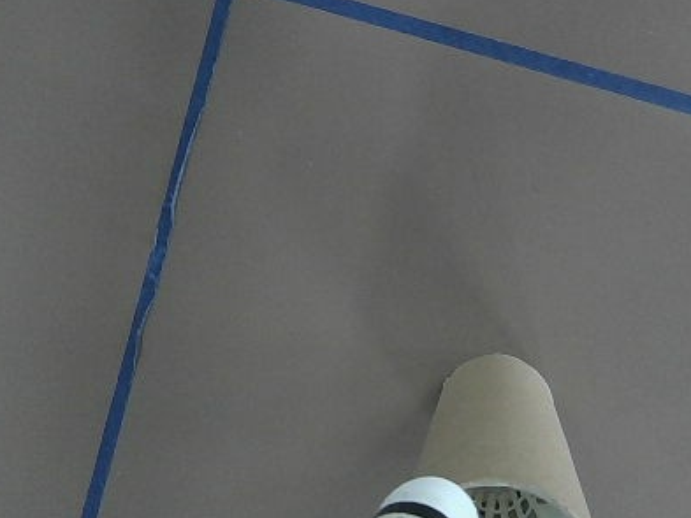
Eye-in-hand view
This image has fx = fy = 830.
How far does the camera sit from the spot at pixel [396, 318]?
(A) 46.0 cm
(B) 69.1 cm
A
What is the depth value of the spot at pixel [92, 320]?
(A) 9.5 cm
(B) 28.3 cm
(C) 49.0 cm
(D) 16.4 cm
C
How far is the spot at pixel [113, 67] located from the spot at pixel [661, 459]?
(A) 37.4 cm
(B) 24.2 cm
A
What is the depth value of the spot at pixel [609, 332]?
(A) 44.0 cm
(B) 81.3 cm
A
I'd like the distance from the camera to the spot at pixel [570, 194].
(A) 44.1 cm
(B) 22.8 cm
A
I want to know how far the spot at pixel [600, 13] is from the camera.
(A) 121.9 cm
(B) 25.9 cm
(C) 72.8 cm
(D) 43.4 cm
D
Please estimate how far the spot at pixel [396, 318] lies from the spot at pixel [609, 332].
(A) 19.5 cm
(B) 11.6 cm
B
